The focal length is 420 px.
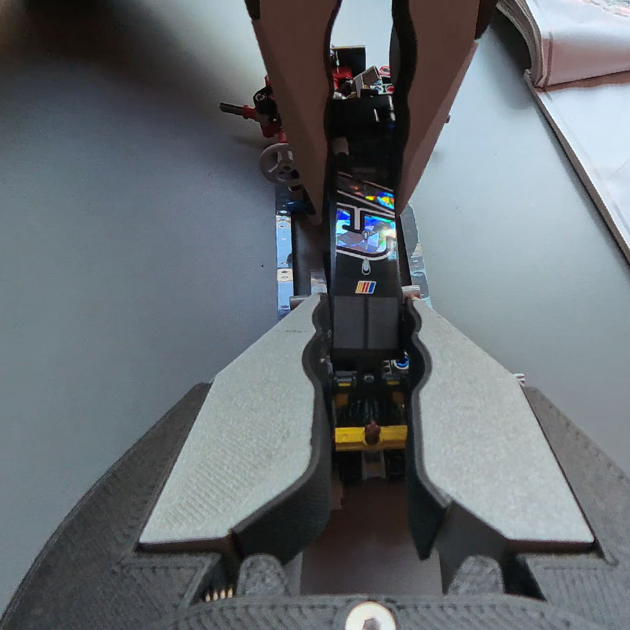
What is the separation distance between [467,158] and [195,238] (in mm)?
162

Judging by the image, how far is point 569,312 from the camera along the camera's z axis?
0.19 metres

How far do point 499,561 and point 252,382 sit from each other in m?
0.06

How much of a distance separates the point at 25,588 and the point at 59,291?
19.6 centimetres

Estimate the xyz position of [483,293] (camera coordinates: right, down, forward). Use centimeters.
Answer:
(8.6, -1.0, 20.3)

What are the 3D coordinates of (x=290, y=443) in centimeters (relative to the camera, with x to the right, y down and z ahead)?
(-0.4, 2.5, 7.9)

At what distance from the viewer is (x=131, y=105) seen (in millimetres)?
290

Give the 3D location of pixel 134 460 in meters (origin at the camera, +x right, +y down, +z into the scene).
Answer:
(-0.032, 0.027, 0.079)

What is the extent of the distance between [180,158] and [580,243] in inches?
9.10

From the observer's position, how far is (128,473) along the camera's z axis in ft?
0.25

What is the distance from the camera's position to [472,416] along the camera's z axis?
0.266 feet

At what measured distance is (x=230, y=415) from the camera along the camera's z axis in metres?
0.09

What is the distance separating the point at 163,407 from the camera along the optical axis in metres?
0.20

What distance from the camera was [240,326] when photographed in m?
0.21

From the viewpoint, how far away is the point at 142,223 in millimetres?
245

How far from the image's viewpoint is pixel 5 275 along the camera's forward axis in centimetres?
23.8
